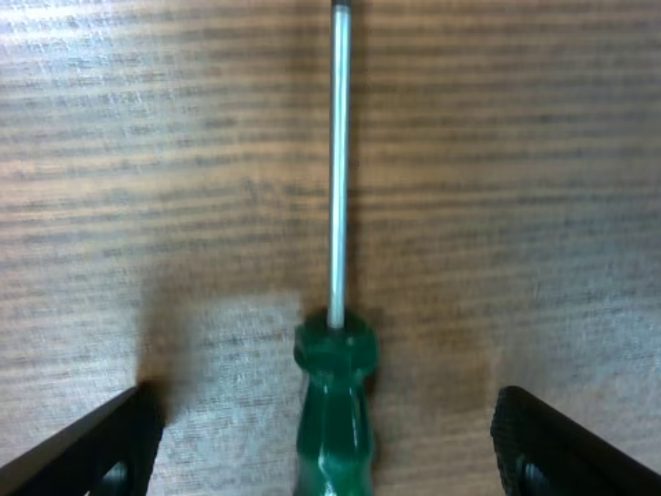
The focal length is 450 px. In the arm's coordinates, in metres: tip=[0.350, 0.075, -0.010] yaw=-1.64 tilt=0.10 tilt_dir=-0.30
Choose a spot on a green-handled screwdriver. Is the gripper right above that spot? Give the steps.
Green-handled screwdriver: at (336, 343)
Going straight down, the gripper lands at: (325, 407)
Error right in the picture ≈ 0.003 m
Error up in the picture ≈ 0.020 m
Picture right, in the arm's axes = (cos(yaw), sin(yaw)) = (cos(-1.64), sin(-1.64)) = (-0.069, -0.998)
Picture up, in the arm's axes = (-sin(yaw), cos(yaw)) = (0.998, -0.069)
Move = error right × picture right + error up × picture up = 0.003 × (-0.069, -0.998) + 0.020 × (0.998, -0.069) = (0.020, -0.004) m
Goal = tip + move = (0.350, 0.075) + (0.020, -0.004) = (0.370, 0.071) m
Length of the move = √(0.020² + (-0.004)²) = 0.02040 m
Lined up (within 0.02 m)? 0.02040 ≥ 0.02, so no
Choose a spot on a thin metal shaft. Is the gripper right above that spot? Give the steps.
Thin metal shaft: at (343, 241)
Going straight down, the gripper lands at: (325, 407)
Error right in the picture ≈ 0.003 m
Error up in the picture ≈ 0.037 m
Picture right, in the arm's axes = (cos(yaw), sin(yaw)) = (cos(-1.64), sin(-1.64)) = (-0.069, -0.998)
Picture up, in the arm's axes = (-sin(yaw), cos(yaw)) = (0.998, -0.069)
Move = error right × picture right + error up × picture up = 0.003 × (-0.069, -0.998) + 0.037 × (0.998, -0.069) = (0.037, -0.006) m
Goal = tip + move = (0.350, 0.075) + (0.037, -0.006) = (0.387, 0.069) m
Length of the move = √(0.037² + (-0.006)²) = 0.037 m
Lined up (within 0.02 m)? 0.037 ≥ 0.02, so no
